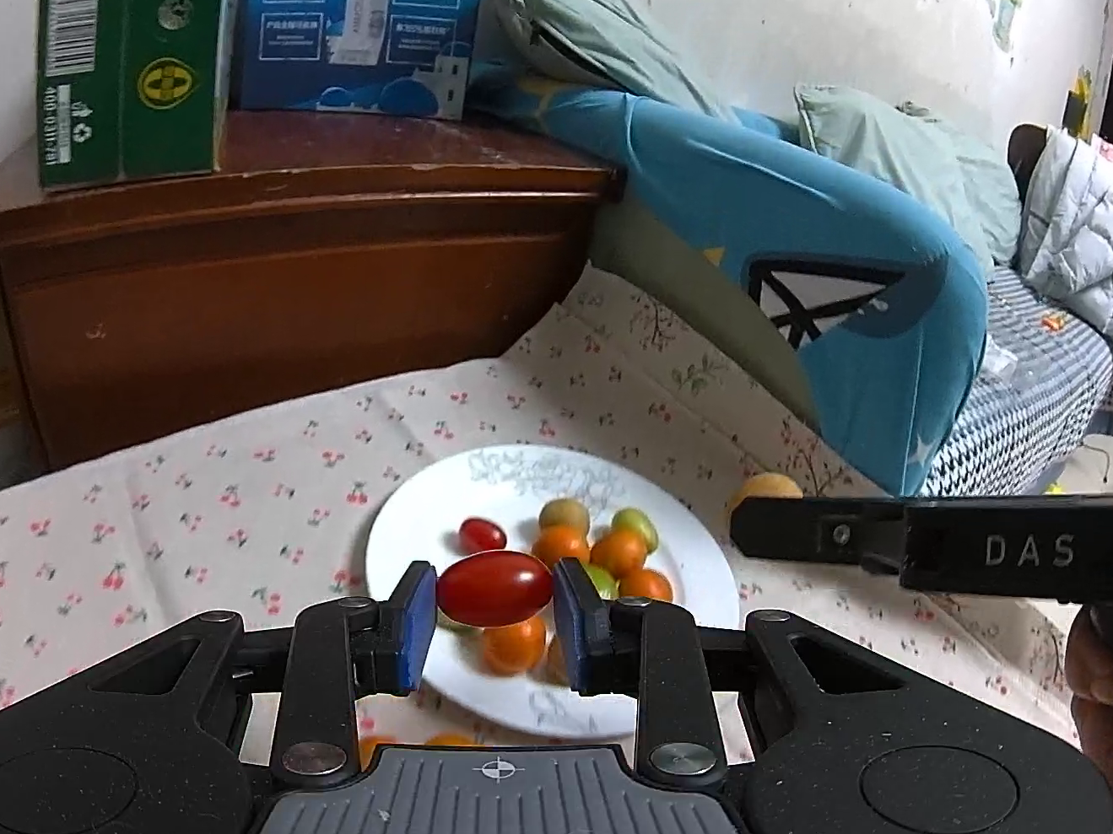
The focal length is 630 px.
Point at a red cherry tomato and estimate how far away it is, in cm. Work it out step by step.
Pixel: (487, 588)
Edges: (494, 551), (494, 626)
Size in pixels = 626 - 551 = 75 px
Real size ≈ 1.8 cm
Depth = focal length * real size / size in pixels = 630 * 1.8 / 75 = 15.1 cm
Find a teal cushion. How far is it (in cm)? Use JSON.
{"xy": [852, 127], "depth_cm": 87.5}
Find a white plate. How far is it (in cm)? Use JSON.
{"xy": [505, 486], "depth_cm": 38.7}
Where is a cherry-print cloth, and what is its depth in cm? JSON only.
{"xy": [8, 592], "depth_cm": 25.4}
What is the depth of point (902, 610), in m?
0.332
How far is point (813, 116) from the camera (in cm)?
88.8
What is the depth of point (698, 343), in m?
0.423
